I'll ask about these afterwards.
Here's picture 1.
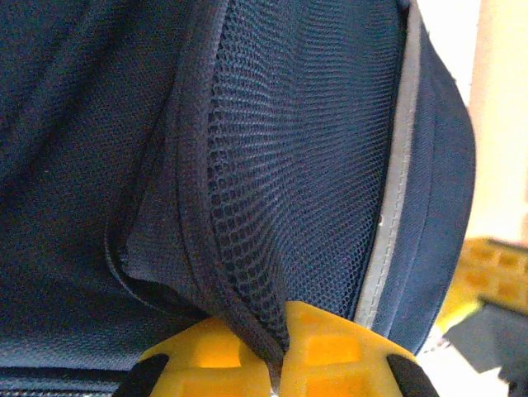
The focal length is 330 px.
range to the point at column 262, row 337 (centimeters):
6.8
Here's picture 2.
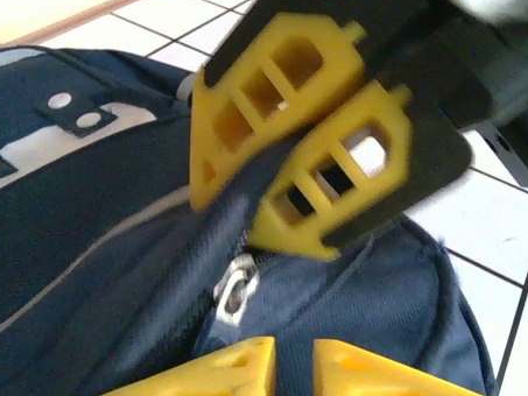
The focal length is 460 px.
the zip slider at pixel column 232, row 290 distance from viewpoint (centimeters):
9.7
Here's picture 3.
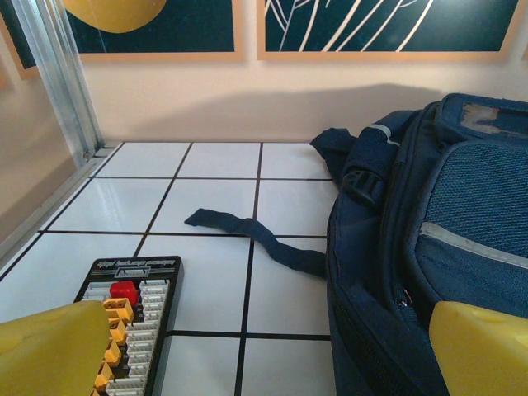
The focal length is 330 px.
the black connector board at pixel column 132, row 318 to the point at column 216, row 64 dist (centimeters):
35.6
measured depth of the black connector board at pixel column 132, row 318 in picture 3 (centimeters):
20.8
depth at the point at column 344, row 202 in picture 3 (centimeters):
25.3
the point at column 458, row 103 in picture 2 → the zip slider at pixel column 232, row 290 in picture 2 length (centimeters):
5.8
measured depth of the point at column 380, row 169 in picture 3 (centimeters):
27.7
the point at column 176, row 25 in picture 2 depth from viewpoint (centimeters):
52.8
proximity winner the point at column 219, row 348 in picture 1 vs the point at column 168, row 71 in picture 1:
point at column 219, row 348 in picture 1
